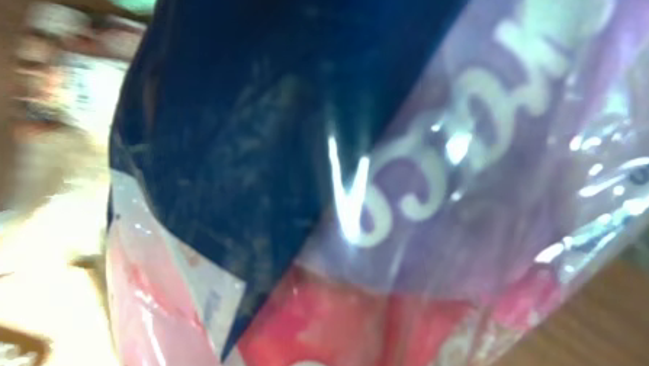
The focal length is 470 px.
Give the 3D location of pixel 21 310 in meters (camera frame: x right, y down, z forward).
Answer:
(-0.137, 0.058, 0.202)

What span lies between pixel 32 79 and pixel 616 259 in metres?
0.396

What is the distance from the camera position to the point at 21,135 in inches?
9.35

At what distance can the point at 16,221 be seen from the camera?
0.652ft

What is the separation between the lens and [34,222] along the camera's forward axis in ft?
0.652

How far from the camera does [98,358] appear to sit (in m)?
0.208

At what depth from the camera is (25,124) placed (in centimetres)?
23.6

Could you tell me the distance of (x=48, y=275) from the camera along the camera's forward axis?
20.0 centimetres

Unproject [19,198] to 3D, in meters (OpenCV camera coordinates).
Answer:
(-0.140, 0.007, 0.205)

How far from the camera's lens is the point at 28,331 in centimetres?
20.6

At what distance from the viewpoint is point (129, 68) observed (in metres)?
0.223

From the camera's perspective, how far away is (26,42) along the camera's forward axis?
0.779ft

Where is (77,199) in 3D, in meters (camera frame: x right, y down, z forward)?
(-0.112, 0.008, 0.204)
